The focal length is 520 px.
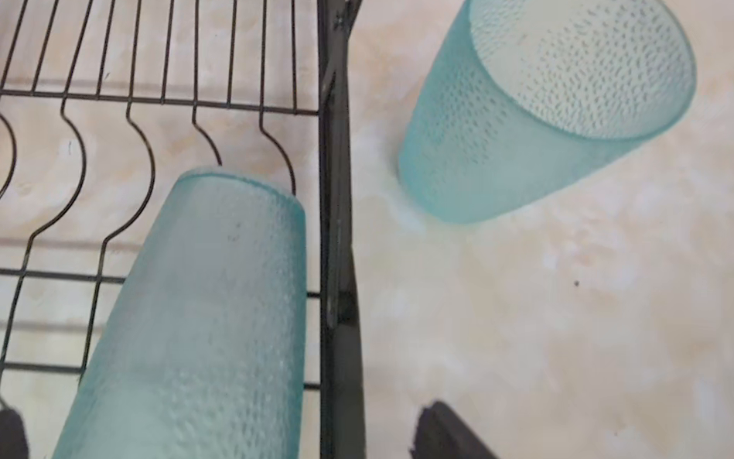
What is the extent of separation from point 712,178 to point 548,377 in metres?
0.151

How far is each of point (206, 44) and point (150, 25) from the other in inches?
1.48

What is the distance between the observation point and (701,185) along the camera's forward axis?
34.7 centimetres

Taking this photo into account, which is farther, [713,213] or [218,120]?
[713,213]

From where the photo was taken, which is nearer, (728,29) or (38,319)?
(38,319)

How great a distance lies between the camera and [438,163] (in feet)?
0.821

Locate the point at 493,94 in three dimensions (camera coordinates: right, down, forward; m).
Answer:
(0.041, -0.044, 0.192)

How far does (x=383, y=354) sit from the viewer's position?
0.270m

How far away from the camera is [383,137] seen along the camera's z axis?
30.5 centimetres

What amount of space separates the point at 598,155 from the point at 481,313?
11.0cm

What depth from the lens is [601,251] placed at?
31.8cm

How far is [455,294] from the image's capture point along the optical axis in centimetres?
28.9

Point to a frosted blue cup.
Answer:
(195, 357)

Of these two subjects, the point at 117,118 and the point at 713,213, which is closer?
the point at 117,118

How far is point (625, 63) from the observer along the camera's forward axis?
23.8cm

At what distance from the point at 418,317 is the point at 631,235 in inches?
4.94

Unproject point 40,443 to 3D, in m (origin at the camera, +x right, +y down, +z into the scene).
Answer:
(-0.140, 0.089, 0.211)

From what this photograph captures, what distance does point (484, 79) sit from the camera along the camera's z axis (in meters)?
0.192
